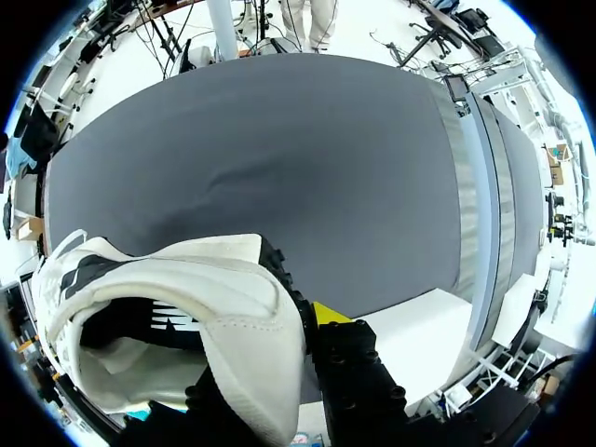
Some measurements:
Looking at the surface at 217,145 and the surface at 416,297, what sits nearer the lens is the surface at 217,145.
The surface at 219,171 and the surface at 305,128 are 19.7 centimetres apart.
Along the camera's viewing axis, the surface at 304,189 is 38.0 centimetres out.
